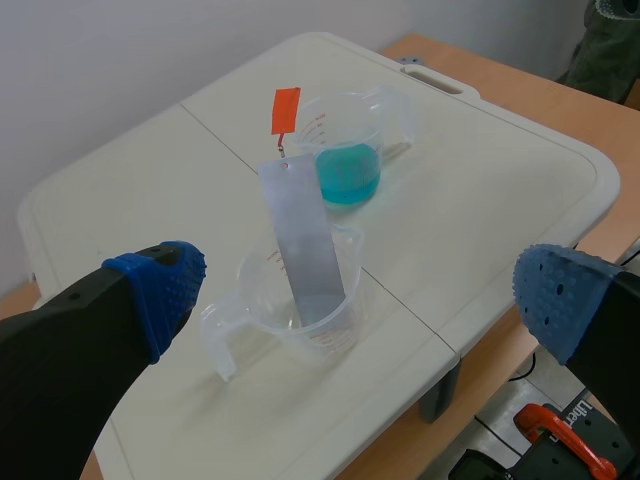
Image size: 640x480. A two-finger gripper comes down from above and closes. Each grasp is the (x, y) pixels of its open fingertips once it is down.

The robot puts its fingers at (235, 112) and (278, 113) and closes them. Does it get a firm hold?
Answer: No

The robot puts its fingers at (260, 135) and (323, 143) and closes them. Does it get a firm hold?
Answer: Yes

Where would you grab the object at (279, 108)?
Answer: [[269, 135], [317, 137]]

